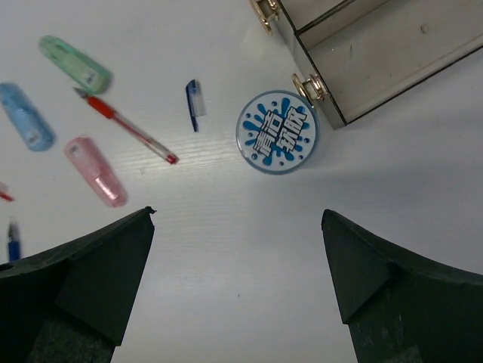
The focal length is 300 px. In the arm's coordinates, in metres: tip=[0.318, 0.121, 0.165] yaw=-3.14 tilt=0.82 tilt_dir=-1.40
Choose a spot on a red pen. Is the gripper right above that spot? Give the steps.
Red pen: at (96, 102)
Going straight down, the gripper lands at: (270, 188)
Error right in the image ≈ -0.183 m
Error up in the image ≈ 0.088 m
Image right, in the arm's axes = (cos(yaw), sin(yaw)) = (cos(-3.14), sin(-3.14)) = (-1.000, -0.002)
Image up, in the arm's axes = (-sin(yaw), cos(yaw)) = (0.002, -1.000)
Move = error right × image right + error up × image up = -0.183 × (-1.000, -0.002) + 0.088 × (0.002, -1.000) = (0.183, -0.088) m
New position = tip + move = (0.318, 0.121) + (0.183, -0.088) = (0.501, 0.033) m
Distance to move = √(0.183² + (-0.088)²) = 0.203 m
Lined up (within 0.02 m)? 0.203 ≥ 0.02, so no
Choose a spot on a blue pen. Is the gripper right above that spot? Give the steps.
Blue pen: at (13, 243)
Going straight down, the gripper lands at: (270, 188)
Error right in the image ≈ -0.304 m
Error up in the image ≈ -0.073 m
Image right, in the arm's axes = (cos(yaw), sin(yaw)) = (cos(-3.14), sin(-3.14)) = (-1.000, -0.002)
Image up, in the arm's axes = (-sin(yaw), cos(yaw)) = (0.002, -1.000)
Move = error right × image right + error up × image up = -0.304 × (-1.000, -0.002) + (-0.073) × (0.002, -1.000) = (0.304, 0.074) m
New position = tip + move = (0.318, 0.121) + (0.304, 0.074) = (0.622, 0.195) m
Distance to move = √(0.304² + 0.074²) = 0.313 m
Lined up (within 0.02 m)? 0.313 ≥ 0.02, so no
